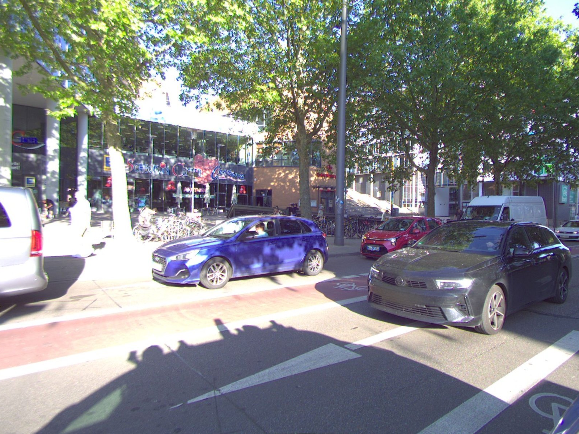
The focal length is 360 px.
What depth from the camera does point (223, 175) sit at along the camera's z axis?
44.5m

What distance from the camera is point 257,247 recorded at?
786cm

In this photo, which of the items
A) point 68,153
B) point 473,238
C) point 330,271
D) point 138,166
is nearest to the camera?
point 473,238

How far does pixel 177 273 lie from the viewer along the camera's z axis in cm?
708

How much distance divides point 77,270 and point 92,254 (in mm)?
2201

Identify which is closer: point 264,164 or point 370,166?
point 370,166

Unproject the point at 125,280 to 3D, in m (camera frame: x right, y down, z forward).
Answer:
(-3.55, 1.31, 7.97)

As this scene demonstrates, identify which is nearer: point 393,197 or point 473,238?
point 473,238

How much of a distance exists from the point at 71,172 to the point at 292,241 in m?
34.5

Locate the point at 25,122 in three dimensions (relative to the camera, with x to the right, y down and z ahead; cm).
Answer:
(-2943, -1022, 4147)

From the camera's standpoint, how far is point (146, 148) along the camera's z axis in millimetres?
40679

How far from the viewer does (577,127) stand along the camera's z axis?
76.2 feet

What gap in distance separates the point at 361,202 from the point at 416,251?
63610 millimetres

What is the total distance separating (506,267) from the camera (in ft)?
15.5

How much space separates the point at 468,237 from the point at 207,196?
118 ft

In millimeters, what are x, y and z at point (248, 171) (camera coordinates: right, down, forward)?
(-5230, -5607, 46532)

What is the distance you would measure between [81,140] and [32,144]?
12.9 feet

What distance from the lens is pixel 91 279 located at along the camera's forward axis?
26.1 ft

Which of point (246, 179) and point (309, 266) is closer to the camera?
point (309, 266)

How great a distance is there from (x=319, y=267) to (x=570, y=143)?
3091 centimetres

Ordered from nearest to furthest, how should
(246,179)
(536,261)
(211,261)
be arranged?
(536,261) → (211,261) → (246,179)

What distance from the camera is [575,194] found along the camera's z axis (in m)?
56.3

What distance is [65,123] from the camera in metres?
35.0
